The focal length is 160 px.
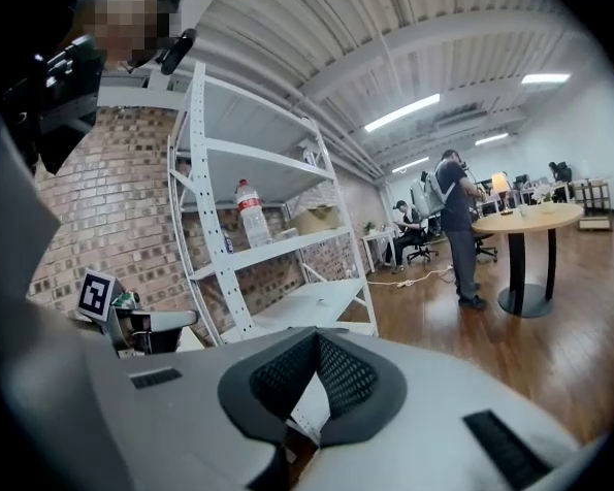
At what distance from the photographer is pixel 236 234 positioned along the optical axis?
112.9 centimetres

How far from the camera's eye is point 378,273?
280.3 centimetres

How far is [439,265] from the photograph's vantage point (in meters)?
2.057

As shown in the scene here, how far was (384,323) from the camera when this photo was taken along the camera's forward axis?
4.442 feet

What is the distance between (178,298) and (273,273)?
729mm

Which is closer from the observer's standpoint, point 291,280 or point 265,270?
point 265,270

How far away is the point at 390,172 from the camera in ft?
14.527

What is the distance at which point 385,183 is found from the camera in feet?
15.402

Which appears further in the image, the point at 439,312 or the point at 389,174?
the point at 389,174

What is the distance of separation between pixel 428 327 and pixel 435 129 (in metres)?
4.280

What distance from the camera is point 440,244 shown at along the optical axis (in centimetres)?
296.7

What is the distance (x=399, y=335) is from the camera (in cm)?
109.3

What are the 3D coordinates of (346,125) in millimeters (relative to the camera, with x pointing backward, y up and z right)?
(-2563, 2366, 731)

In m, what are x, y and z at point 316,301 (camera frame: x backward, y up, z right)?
(-0.975, -0.366, 0.058)

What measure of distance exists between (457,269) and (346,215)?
1.272 metres

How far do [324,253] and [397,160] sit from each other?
443.5cm

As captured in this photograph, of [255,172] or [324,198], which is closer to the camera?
[255,172]

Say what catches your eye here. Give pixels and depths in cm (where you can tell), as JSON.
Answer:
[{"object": "white rack", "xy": [314, 303], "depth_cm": 95.5}, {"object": "clear bottle", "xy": [252, 214]}]
